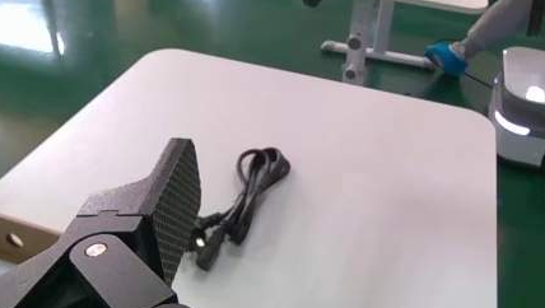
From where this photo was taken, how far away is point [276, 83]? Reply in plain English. 89.9cm.
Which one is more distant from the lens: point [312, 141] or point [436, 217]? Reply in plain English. Point [312, 141] lies farther out.
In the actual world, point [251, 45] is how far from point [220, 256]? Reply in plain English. About 206.1cm apart.
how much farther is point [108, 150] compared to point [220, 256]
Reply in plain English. Approximately 13.5cm.
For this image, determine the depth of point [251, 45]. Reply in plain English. 258.0cm.
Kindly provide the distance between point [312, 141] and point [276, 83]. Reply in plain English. I'd say 16.0cm.
